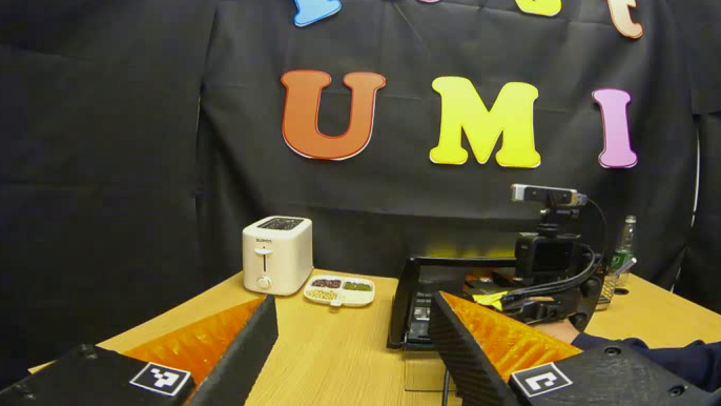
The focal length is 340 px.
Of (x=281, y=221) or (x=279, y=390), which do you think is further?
(x=281, y=221)

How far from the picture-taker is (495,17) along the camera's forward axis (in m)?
0.848

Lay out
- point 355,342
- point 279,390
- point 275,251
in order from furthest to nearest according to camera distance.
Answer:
point 275,251
point 355,342
point 279,390

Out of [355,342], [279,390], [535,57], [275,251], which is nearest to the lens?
[279,390]

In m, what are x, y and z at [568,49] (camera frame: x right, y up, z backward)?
(0.691, 0.537, -0.837)

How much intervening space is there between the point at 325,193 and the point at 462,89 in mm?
506

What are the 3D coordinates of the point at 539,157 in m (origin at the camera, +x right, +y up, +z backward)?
(0.508, 0.130, -0.847)

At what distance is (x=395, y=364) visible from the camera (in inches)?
17.16

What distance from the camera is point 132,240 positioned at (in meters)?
0.728

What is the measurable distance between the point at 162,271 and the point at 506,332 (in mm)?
958

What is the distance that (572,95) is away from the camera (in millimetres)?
837

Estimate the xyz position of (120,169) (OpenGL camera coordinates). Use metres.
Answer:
(-0.592, 0.068, -0.673)

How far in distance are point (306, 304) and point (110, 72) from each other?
752mm

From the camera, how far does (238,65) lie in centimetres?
88.5

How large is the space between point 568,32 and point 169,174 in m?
1.353

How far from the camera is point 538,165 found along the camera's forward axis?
843 mm

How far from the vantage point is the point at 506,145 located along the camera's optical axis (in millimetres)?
851

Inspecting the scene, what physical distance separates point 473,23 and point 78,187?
1.207 m

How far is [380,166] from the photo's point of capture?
89.4 cm

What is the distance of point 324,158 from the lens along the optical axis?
0.907 m

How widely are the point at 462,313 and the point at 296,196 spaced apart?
2.687 ft

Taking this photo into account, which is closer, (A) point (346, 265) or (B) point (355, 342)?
(B) point (355, 342)

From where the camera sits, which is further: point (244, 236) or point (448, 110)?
point (448, 110)
